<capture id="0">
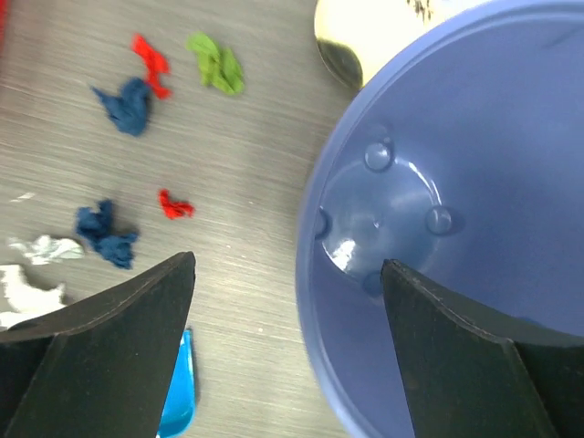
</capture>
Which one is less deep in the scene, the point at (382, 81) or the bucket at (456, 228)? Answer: The point at (382, 81).
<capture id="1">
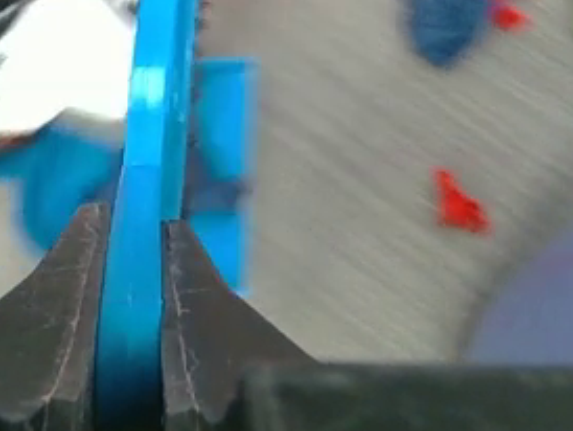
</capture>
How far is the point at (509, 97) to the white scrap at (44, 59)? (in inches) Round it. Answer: About 13 inches.
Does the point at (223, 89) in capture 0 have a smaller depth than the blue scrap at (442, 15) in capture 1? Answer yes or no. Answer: Yes.
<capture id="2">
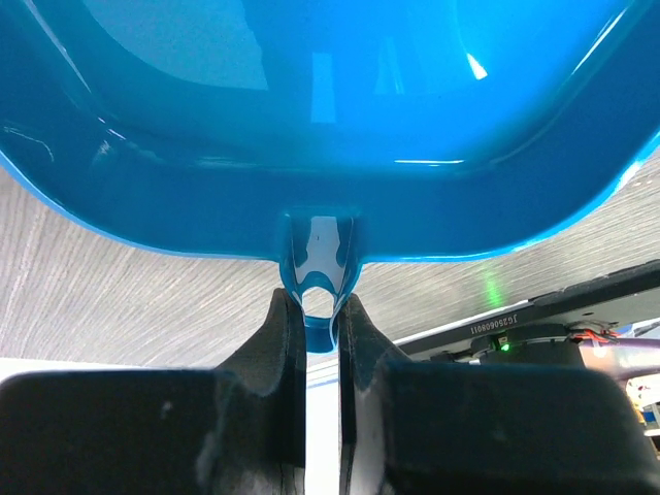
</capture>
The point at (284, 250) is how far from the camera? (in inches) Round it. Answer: About 4 inches.
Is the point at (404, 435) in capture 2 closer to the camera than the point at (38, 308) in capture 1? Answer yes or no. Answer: Yes.
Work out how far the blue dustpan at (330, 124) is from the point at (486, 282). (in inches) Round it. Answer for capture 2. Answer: About 5 inches.
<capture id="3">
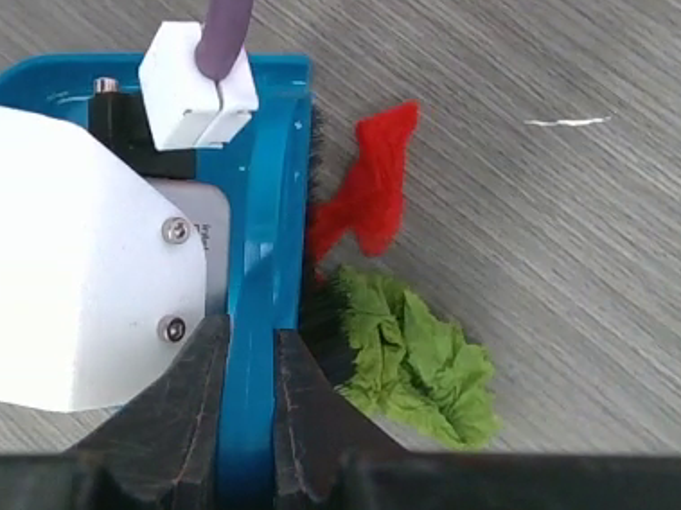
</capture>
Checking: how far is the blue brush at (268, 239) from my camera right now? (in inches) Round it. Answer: About 6 inches.
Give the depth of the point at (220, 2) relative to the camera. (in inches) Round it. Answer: About 4 inches.
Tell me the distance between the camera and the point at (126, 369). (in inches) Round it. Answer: About 5 inches.
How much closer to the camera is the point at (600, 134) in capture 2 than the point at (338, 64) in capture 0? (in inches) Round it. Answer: 13 inches.
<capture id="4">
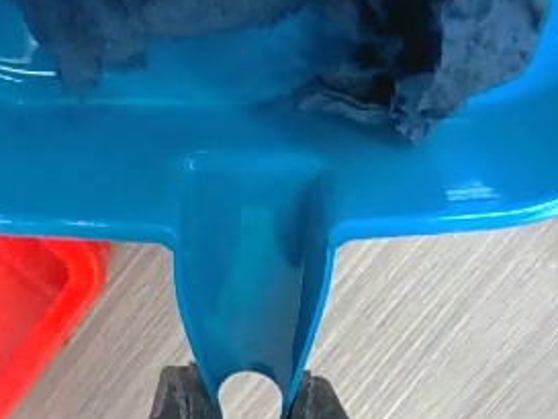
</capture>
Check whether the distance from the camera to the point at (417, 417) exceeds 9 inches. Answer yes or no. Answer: Yes.
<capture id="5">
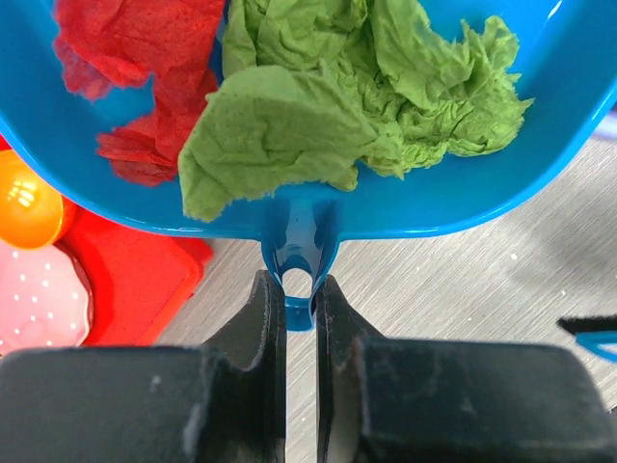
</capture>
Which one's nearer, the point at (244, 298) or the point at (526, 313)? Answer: The point at (526, 313).
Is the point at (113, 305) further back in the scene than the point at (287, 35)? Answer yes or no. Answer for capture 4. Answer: Yes.
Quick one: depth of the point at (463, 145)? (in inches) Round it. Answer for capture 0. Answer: About 14 inches.
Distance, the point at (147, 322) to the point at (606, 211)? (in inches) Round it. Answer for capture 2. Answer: About 9 inches.
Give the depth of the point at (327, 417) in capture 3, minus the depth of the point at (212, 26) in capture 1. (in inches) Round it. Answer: -17 inches.
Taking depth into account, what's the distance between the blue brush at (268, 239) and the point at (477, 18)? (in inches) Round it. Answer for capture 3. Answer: About 5 inches.
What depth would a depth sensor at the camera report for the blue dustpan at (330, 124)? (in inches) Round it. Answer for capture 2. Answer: About 4 inches.
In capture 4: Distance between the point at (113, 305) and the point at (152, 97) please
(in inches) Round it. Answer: About 14 inches.
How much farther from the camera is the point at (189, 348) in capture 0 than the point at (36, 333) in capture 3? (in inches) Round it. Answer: 11 inches.
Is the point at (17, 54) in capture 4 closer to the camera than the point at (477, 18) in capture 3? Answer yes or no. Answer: Yes.
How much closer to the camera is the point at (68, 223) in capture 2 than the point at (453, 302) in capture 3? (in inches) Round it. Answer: 4 inches.
